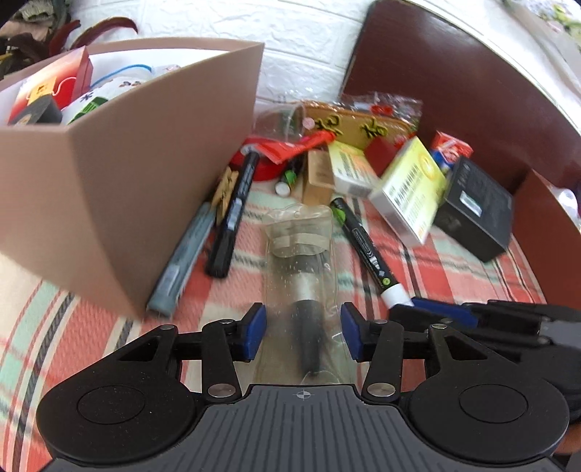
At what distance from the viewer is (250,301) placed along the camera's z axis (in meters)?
0.167

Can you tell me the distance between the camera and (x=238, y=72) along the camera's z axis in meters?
0.178

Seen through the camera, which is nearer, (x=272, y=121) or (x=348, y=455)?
(x=348, y=455)

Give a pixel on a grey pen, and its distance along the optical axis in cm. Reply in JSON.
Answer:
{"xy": [181, 261], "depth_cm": 15.5}

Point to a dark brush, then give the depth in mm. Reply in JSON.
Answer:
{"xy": [303, 261], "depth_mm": 170}

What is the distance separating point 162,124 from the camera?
10.0 centimetres

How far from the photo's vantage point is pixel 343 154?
319mm

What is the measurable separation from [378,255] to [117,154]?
0.188 metres

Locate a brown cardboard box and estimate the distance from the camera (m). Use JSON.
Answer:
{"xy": [145, 174], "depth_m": 0.100}

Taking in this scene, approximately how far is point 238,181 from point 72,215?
0.505 feet

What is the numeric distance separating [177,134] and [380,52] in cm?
29.7

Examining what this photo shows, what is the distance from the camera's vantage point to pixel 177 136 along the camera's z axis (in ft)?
0.395

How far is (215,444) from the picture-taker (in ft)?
0.137

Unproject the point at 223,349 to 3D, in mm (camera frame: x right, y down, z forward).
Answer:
(-25, 33, 80)

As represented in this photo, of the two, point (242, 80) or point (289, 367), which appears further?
point (242, 80)

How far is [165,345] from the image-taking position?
7.7cm

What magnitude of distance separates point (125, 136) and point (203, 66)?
72 millimetres

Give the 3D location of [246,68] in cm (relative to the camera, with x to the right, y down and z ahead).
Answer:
(-4.8, -15.4, 19.4)

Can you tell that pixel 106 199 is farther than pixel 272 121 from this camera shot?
No

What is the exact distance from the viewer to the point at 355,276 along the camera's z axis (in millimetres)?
207
